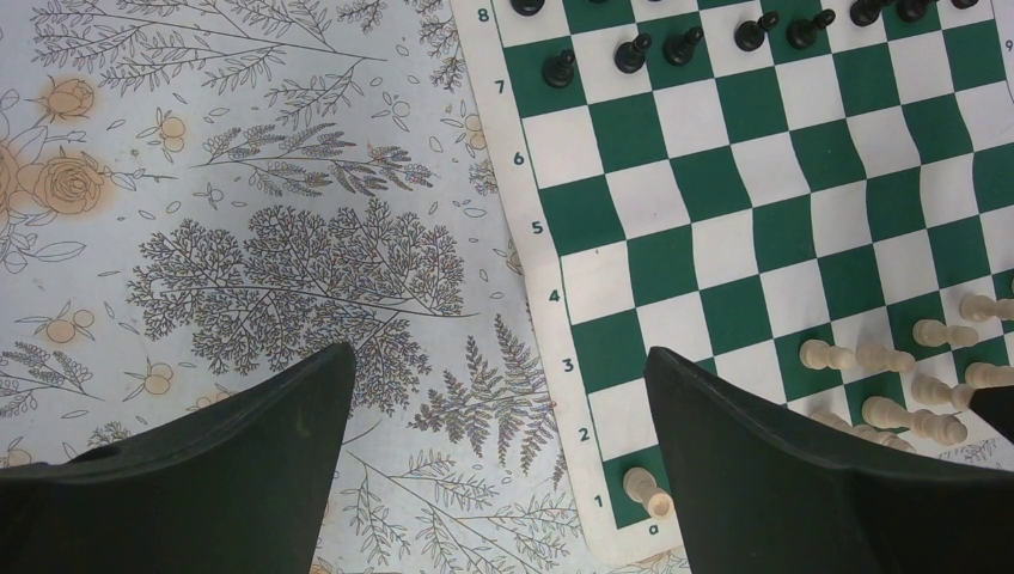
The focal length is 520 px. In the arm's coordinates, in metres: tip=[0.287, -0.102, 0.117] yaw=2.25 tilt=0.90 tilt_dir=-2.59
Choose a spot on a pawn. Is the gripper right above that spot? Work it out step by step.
Pawn: pixel (930, 334)
Spot straight below the gripper: (470, 332)
Offset right in the image ~ 0.260 m
Offset up in the image ~ -0.002 m
Image right, in the arm's axes = (cos(yaw), sin(yaw)) = (cos(2.25), sin(2.25)) = (-0.628, 0.778)
Image up, in the arm's axes = (-sin(yaw), cos(yaw)) = (-0.778, -0.628)
Move = offset right * image right + offset up * image up = 0.260 * (-0.628, 0.778) + (-0.002) * (-0.778, -0.628) = (-0.162, 0.204) m
Goal = tip + move = (0.287, -0.102) + (-0.162, 0.204) = (0.125, 0.102) m
Distance to move = sqrt((-0.162)**2 + 0.204**2) = 0.260 m
Lined up (within 0.02 m)? 0.260 >= 0.02, so no
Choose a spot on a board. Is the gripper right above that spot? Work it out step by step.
Board: pixel (758, 197)
Spot straight below the gripper: (470, 332)
Offset right in the image ~ 0.158 m
Offset up in the image ~ 0.073 m
Image right, in the arm's axes = (cos(yaw), sin(yaw)) = (cos(2.25), sin(2.25)) = (-0.628, 0.778)
Image up, in the arm's axes = (-sin(yaw), cos(yaw)) = (-0.778, -0.628)
Move = offset right * image right + offset up * image up = 0.158 * (-0.628, 0.778) + 0.073 * (-0.778, -0.628) = (-0.156, 0.077) m
Goal = tip + move = (0.287, -0.102) + (-0.156, 0.077) = (0.131, -0.025) m
Distance to move = sqrt((-0.156)**2 + 0.077**2) = 0.174 m
Lined up (within 0.02 m)? 0.174 >= 0.02, so no
